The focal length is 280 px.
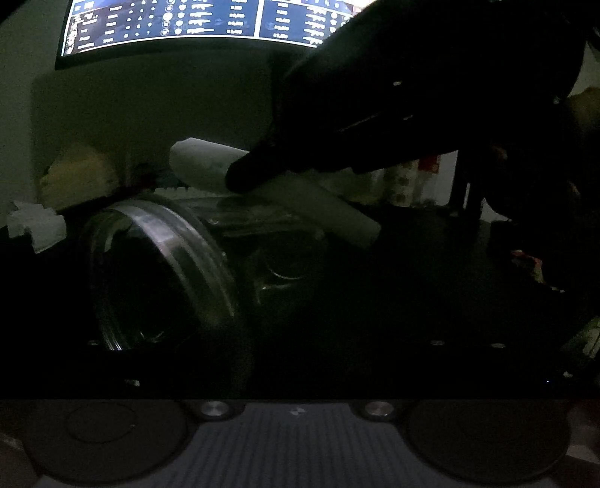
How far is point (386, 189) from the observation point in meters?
0.607

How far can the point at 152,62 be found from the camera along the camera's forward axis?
0.456 metres

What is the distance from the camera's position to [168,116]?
52.1 cm

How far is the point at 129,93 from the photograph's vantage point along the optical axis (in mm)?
470

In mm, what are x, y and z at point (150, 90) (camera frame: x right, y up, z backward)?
(-327, 359, -484)

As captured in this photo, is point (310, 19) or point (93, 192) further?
point (93, 192)

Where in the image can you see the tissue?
[293, 191]

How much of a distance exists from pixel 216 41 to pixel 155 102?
0.978 feet

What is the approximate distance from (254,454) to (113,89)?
0.712 m

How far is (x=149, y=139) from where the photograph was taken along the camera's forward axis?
528mm

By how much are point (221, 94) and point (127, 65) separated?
0.814ft

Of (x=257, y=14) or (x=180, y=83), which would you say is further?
(x=180, y=83)

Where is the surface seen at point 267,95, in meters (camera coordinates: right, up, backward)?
(-0.068, 0.351, -0.558)

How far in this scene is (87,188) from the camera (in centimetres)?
38.5

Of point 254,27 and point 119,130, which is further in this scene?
point 119,130

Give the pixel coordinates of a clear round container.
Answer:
(161, 270)

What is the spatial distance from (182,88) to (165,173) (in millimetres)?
213

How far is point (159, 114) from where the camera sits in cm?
51.3

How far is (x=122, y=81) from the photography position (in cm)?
45.2
